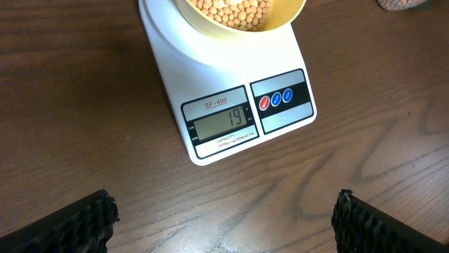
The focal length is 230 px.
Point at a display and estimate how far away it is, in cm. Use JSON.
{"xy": [226, 120], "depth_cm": 22.3}
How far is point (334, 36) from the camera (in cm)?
29.6
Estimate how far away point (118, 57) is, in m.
0.218
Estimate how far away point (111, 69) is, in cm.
21.5
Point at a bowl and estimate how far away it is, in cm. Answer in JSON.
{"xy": [203, 24], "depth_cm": 17.1}
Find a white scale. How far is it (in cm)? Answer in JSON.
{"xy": [237, 84], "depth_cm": 22.6}
